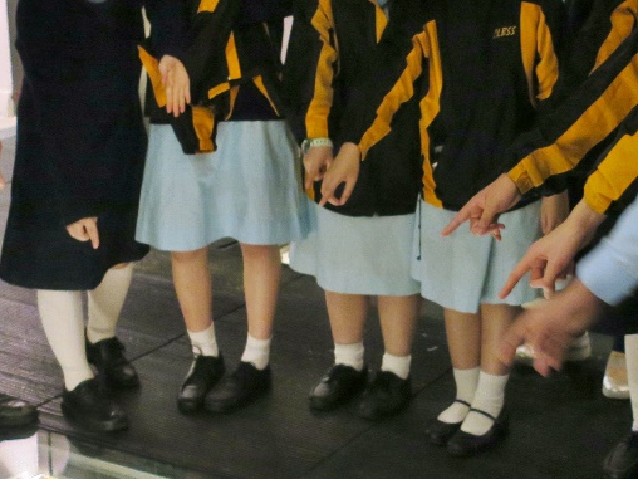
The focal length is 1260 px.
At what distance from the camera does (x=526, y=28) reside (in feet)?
9.97

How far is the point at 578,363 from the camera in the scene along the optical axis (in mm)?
3754

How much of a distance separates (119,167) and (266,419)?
783mm

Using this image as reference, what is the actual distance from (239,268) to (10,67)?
2840 mm

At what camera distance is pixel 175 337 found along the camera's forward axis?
411 cm

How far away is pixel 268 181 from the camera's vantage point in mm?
3442

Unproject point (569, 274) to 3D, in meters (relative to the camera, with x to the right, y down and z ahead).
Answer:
(0.37, 0.05, 1.84)

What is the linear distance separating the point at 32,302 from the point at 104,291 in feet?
2.90

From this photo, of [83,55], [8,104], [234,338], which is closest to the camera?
[83,55]

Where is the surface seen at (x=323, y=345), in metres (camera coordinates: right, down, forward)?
(0.02, 0.33, 4.04)

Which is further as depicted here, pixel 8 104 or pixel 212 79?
pixel 8 104

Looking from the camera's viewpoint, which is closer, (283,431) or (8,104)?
(283,431)

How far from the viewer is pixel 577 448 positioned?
326 cm

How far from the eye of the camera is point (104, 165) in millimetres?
3338

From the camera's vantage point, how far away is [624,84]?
2542mm

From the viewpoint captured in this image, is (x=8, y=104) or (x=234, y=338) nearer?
(x=234, y=338)

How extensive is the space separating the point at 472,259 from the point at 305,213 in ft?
1.83

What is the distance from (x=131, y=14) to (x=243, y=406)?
3.62ft

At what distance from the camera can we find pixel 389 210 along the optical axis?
3306 millimetres

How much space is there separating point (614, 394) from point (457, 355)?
55cm

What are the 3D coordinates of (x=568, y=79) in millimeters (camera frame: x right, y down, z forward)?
(610, -391, 3038)

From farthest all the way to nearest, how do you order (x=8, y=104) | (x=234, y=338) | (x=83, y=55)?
(x=8, y=104) → (x=234, y=338) → (x=83, y=55)

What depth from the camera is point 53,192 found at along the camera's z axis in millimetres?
3313
